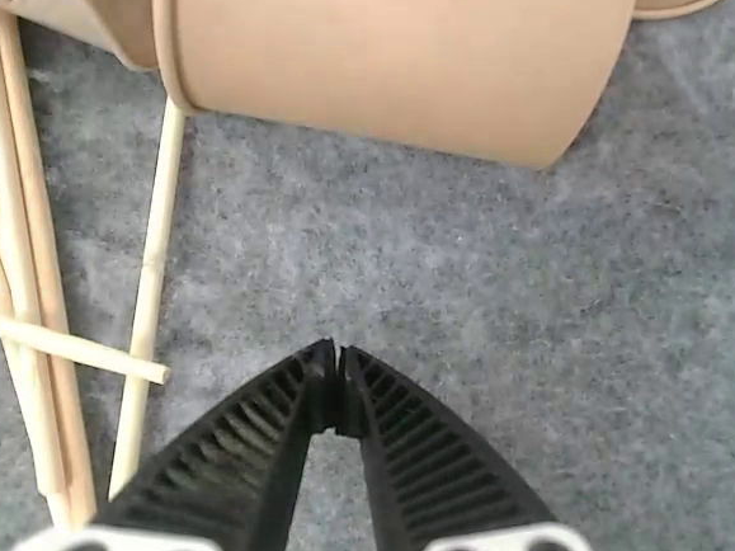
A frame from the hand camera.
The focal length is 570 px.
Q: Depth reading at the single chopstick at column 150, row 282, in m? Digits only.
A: 0.155
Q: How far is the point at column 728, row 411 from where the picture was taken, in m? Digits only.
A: 0.143
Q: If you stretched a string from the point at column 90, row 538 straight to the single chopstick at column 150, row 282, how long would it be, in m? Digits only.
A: 0.089
